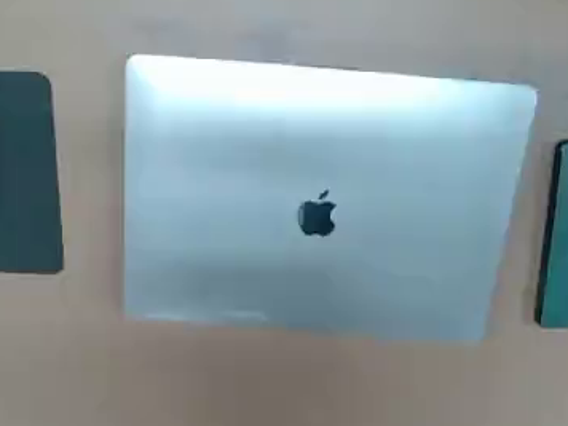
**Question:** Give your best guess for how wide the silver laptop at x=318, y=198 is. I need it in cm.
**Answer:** About 20.9 centimeters.

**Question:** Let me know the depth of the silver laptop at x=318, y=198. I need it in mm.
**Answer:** About 489 millimeters.

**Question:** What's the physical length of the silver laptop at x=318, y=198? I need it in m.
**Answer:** About 0.306 meters.

